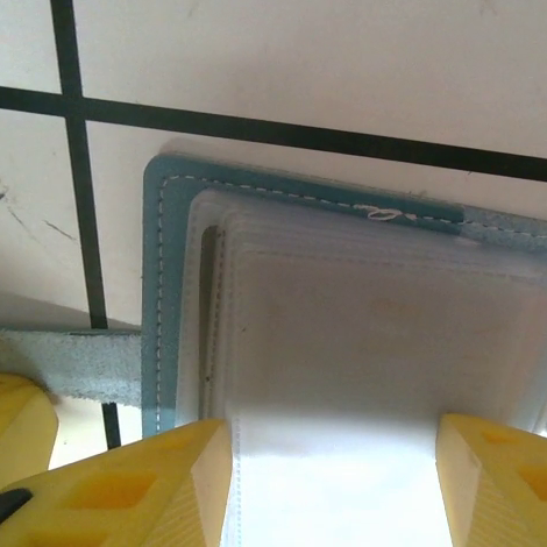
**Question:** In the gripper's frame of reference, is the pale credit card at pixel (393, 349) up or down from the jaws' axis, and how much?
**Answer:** 0.022 m up

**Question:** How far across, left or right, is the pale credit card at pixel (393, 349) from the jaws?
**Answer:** 0.011 m to the right

